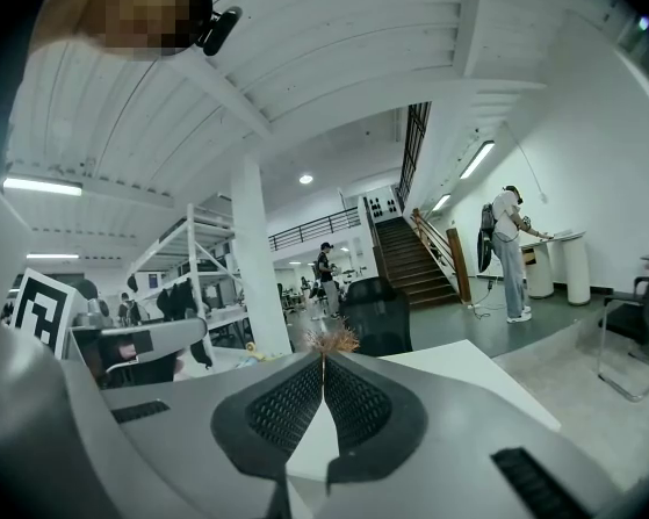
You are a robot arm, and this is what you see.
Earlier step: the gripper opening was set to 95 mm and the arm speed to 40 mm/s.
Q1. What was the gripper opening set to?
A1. The gripper opening was set to 95 mm.

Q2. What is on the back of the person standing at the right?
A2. A dark backpack

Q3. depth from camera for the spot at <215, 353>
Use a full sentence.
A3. Seen from the camera, the spot at <215, 353> lies at a depth of 1.50 metres.

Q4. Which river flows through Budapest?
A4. The Danube

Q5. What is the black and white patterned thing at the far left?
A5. It is a square marker with a blocky black and white pattern.

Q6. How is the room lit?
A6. The room is brightly lit by ceiling lights, while the corners of the image are dark.

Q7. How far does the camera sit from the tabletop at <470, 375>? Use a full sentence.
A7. The range from the camera to the tabletop at <470, 375> is 0.42 metres.

